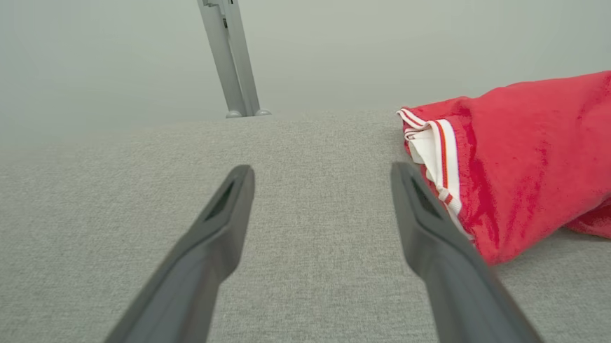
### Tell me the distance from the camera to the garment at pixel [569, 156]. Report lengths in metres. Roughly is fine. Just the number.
0.22

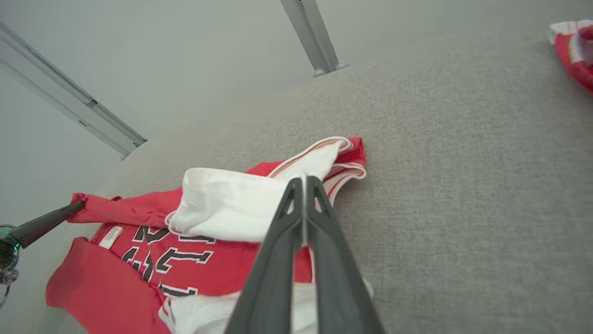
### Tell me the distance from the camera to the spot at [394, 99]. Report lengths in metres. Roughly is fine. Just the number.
0.22

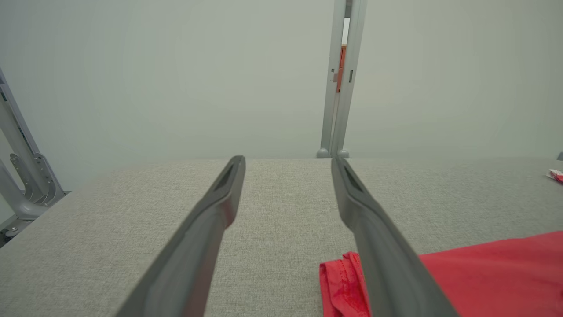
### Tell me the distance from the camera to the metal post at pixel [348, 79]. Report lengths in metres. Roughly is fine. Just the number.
0.64

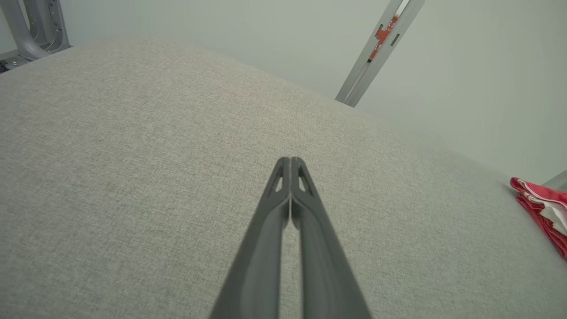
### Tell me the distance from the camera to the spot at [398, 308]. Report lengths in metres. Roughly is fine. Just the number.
0.18

